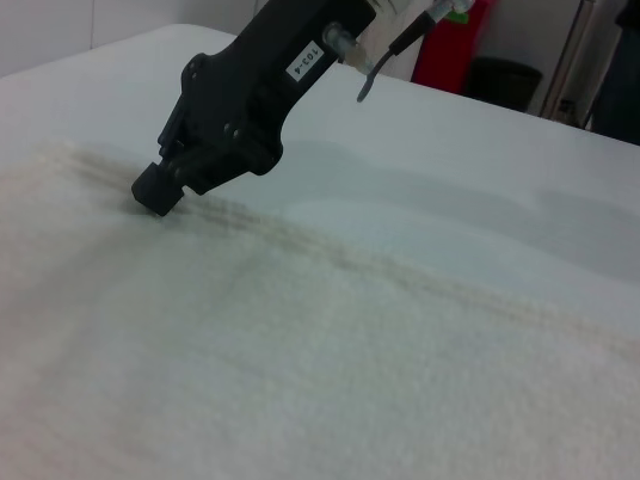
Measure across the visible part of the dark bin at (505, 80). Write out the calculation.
Physical span ≈ 27.3 cm
Edges: (468, 73), (534, 91)
Span in pixels = √((534 − 468)² + (91 − 73)²) = 68 px
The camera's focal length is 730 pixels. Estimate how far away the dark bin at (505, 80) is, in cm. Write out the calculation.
Depth = focal length × physical span / span in pixels = 730 × 27.3 / 68 = 293.1 cm
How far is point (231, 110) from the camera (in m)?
0.334
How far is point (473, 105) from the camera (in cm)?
70.9
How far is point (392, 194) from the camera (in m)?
0.481
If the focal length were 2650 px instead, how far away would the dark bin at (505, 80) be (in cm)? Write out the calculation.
Depth = focal length × physical span / span in pixels = 2650 × 27.3 / 68 = 1063.9 cm
